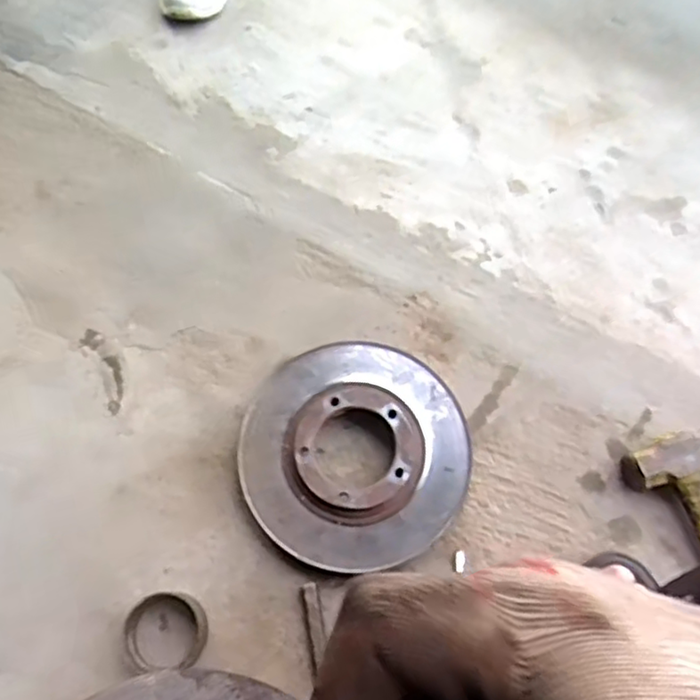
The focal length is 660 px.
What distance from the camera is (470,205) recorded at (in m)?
0.877

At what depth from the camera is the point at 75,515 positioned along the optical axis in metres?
0.712

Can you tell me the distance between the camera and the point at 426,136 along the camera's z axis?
940 millimetres

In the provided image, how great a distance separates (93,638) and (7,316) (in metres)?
0.389

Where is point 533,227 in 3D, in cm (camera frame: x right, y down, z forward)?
(24.2, -16.2, 87.1)

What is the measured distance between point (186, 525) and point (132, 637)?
118 millimetres

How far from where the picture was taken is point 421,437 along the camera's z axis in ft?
2.371

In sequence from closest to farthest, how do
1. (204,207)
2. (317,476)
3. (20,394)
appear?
(317,476) → (20,394) → (204,207)

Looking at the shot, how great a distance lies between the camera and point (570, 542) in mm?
699

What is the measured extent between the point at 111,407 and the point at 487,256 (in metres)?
0.494

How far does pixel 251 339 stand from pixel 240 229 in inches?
5.86

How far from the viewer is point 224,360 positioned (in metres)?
0.783

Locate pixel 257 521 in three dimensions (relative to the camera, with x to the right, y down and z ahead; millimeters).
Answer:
(-97, 180, 693)

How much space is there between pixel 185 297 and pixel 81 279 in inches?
5.31

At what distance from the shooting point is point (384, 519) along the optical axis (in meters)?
0.682

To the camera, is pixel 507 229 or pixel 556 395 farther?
pixel 507 229

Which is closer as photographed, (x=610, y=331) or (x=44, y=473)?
(x=44, y=473)

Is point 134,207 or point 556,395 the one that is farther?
point 134,207

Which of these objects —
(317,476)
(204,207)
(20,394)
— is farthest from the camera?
(204,207)

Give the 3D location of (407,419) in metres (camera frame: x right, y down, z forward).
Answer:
(0.063, 0.075, 0.719)

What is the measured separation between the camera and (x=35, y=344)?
780 mm

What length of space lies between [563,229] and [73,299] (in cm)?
63.3

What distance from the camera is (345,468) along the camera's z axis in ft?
2.401
